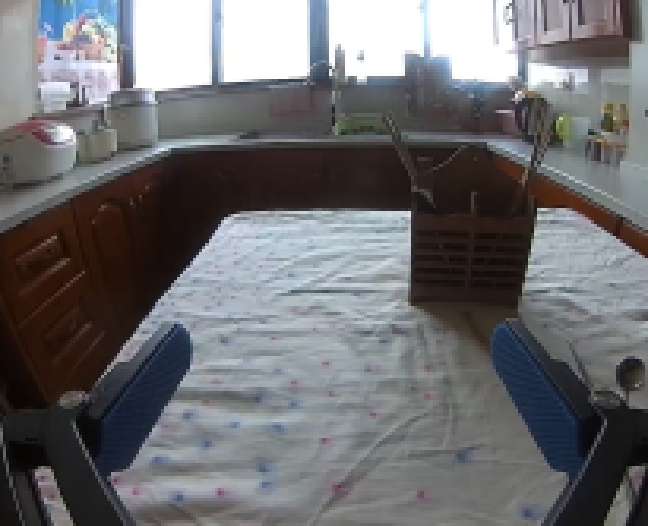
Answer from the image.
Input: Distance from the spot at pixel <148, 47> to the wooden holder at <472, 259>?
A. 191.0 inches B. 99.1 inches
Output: B. 99.1 inches
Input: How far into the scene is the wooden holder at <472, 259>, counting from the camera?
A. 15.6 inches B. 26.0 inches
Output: A. 15.6 inches
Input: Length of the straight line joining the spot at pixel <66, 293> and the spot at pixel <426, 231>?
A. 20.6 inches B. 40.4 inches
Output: B. 40.4 inches
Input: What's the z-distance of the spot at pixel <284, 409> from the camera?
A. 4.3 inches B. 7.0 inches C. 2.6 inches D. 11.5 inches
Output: D. 11.5 inches
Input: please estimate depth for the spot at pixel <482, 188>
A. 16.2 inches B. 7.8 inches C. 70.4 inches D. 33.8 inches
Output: A. 16.2 inches
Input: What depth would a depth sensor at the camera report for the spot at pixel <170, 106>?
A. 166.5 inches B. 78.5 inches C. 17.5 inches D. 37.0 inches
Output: B. 78.5 inches
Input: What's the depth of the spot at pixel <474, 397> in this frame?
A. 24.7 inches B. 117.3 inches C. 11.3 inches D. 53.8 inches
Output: C. 11.3 inches
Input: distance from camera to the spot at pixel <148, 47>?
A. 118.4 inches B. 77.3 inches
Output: B. 77.3 inches
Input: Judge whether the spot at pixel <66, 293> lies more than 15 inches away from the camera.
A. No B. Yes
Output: B. Yes
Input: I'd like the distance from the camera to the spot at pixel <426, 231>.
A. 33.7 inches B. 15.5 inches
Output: B. 15.5 inches
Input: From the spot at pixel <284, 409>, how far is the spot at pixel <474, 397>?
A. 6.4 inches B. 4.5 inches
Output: A. 6.4 inches
